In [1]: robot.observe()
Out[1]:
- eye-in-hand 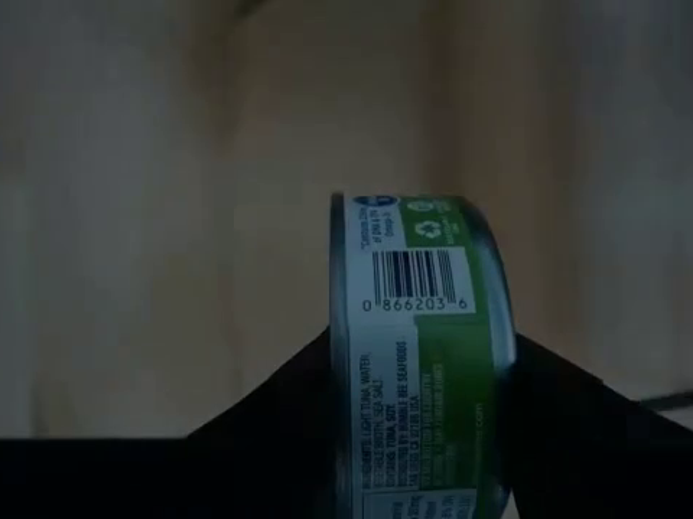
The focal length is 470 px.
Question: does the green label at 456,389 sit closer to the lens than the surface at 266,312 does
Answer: yes

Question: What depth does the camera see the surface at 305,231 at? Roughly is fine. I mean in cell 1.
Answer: about 26 cm

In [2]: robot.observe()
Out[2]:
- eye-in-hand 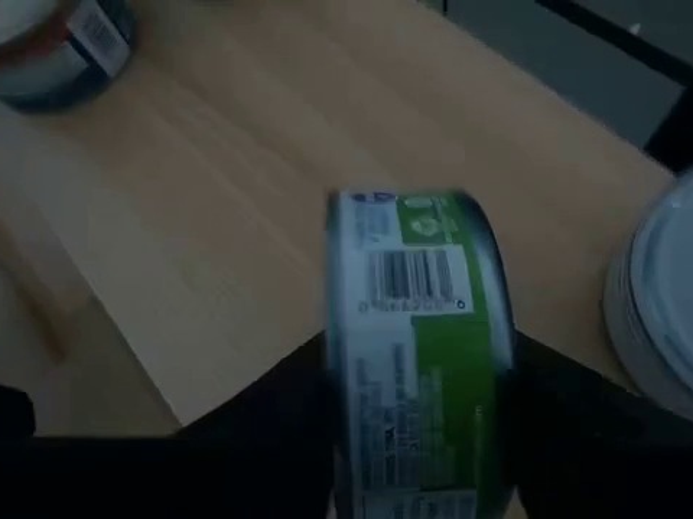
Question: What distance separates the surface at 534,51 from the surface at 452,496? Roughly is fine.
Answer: about 160 cm

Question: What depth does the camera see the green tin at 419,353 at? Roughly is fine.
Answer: about 8 cm

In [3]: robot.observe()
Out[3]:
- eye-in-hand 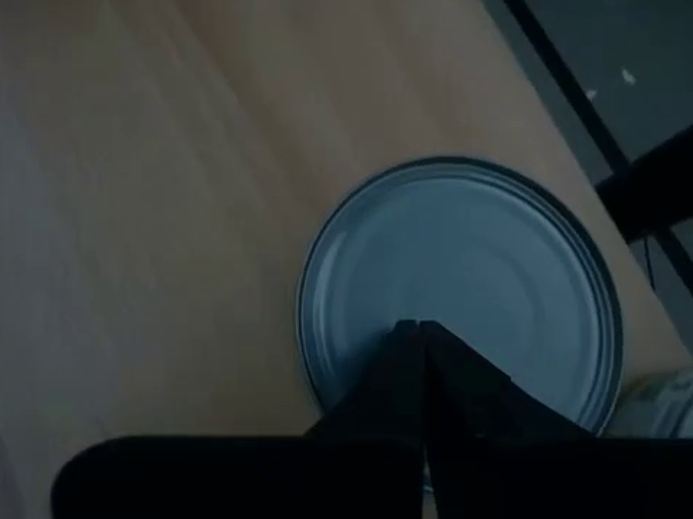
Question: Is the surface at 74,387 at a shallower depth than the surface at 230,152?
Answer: yes

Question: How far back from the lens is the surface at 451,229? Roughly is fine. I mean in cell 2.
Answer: about 9 cm

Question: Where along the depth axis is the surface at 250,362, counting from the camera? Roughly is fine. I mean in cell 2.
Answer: about 17 cm

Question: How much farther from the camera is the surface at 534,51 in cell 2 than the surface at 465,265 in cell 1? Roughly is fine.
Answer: 132 cm

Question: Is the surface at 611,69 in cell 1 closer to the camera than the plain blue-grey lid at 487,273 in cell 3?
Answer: no

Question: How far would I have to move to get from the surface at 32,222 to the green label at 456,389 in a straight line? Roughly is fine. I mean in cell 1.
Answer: about 22 cm

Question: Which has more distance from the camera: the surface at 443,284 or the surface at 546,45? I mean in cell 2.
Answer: the surface at 546,45

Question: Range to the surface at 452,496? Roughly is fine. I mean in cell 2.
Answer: about 8 cm

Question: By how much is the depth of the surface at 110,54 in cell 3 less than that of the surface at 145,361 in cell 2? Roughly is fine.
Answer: 3 cm

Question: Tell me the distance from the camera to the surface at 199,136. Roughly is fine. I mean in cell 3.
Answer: about 15 cm

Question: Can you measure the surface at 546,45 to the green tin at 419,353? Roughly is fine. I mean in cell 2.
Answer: about 161 cm

